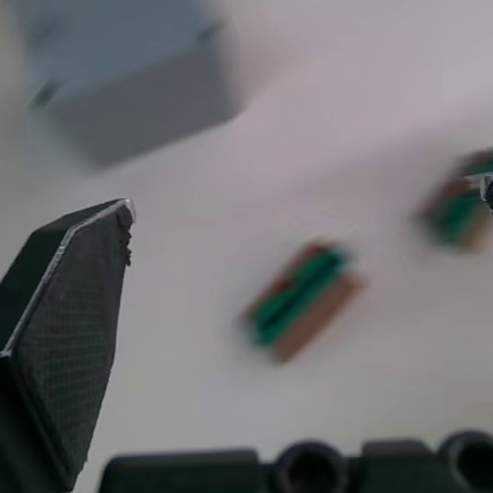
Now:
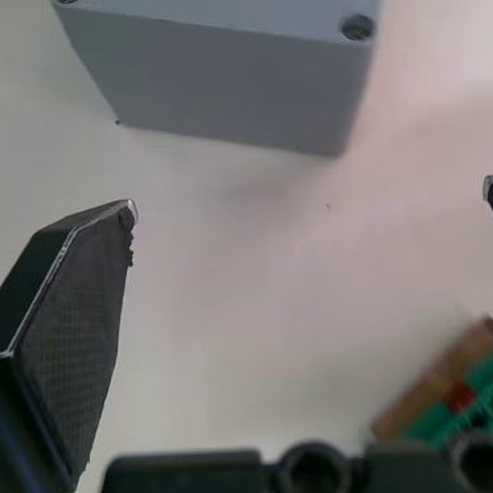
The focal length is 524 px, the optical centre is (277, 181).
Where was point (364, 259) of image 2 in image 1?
[264, 202]
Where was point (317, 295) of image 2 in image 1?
[234, 228]
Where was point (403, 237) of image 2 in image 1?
[290, 184]
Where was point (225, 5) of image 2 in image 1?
[142, 50]
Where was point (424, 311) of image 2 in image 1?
[305, 229]
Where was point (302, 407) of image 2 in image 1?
[227, 298]
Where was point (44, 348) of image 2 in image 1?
on the gripper
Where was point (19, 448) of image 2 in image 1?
on the gripper
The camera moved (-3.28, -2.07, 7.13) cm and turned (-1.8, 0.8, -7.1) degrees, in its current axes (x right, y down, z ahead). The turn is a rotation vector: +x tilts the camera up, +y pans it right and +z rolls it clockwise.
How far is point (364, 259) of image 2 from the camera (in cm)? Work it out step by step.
In image 1: (264, 202)
Lens distortion: small
Without the rotation = (264, 202) rotated by (1.8, -0.8, 7.1) degrees = (255, 183)
Parallax in x = 255 − 364 = -109 px
Pixels from centre = 255 − 277 = -22 px
Depth = (focal length × move right − pixels from centre × move ahead) / parallax = (524 × (-3.28) − (-22) × 7.13) / (-109) = (-1718.72 − (-156.86)) / (-109) = -1561.86 / (-109) = 14.3 cm
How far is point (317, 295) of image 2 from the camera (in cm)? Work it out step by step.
In image 1: (234, 228)
Lens distortion: small
Without the rotation = (234, 228) rotated by (1.8, -0.8, 7.1) degrees = (222, 205)
Parallax in x = 222 − 317 = -95 px
Pixels from centre = 222 − 277 = -55 px
Depth = (focal length × move right − pixels from centre × move ahead) / parallax = (524 × (-3.28) − (-55) × 7.13) / (-95) = (-1718.72 − (-392.15)) / (-95) = -1326.57 / (-95) = 14.0 cm
